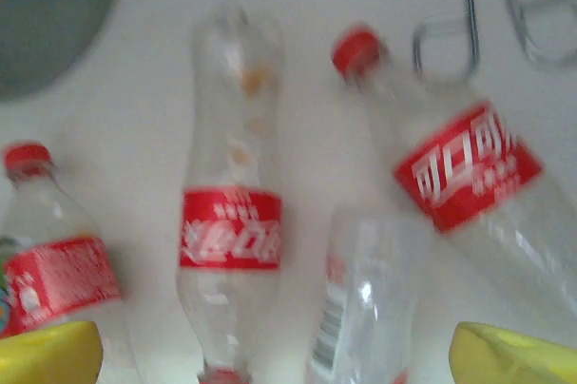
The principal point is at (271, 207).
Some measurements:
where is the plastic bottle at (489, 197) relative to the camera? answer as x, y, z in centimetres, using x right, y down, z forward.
(10.3, -0.5, 17.6)
